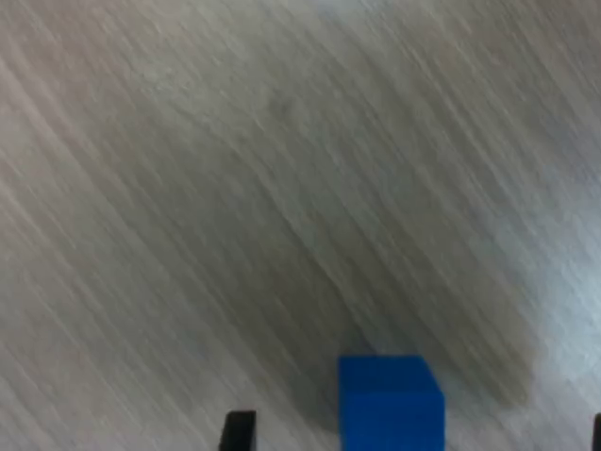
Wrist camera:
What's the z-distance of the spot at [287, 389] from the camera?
roughly 0.172 meters
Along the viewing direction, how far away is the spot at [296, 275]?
roughly 0.167 meters
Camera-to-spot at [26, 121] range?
roughly 0.162 meters
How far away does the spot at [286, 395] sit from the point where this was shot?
roughly 0.172 meters
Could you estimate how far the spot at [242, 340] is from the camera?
roughly 0.170 meters
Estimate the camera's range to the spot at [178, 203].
roughly 0.165 meters
